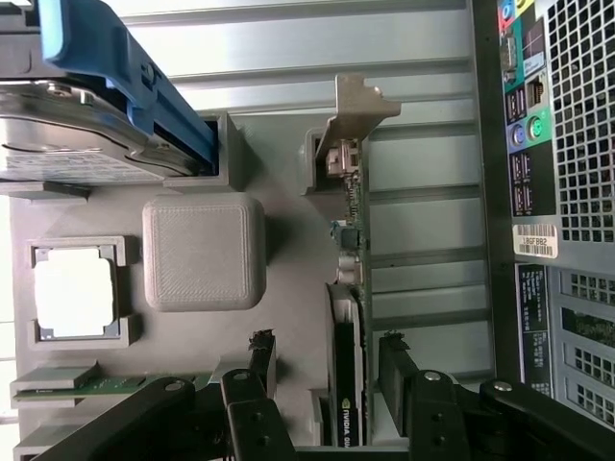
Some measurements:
If the camera swivels sideways, in which direction, left or right, does the blue clip get centred before it is lost?
a: right b: left
-> b
In the picture, is moving to the blue clip from the centre a move away from or towards the left edge?
a: towards b: away from
-> a
